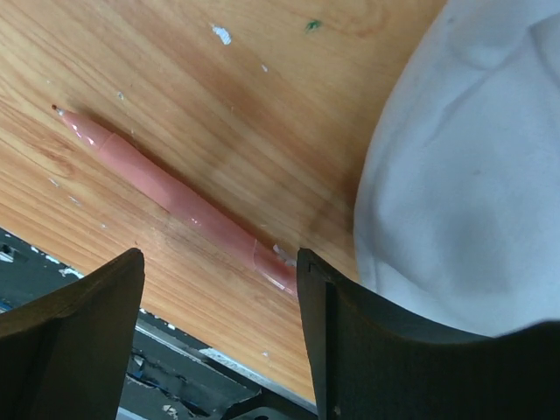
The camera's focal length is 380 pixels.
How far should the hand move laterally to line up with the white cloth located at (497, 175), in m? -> right by 0.07 meters
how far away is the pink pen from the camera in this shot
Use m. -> 0.14 meters
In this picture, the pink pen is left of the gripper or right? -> left
